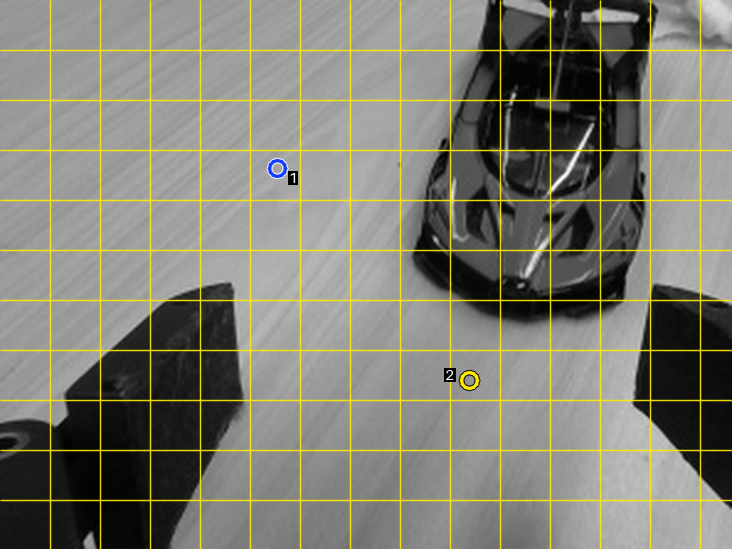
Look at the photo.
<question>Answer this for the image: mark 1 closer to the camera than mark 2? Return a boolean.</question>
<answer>false</answer>
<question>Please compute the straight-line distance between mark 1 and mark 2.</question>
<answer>11.3 cm</answer>
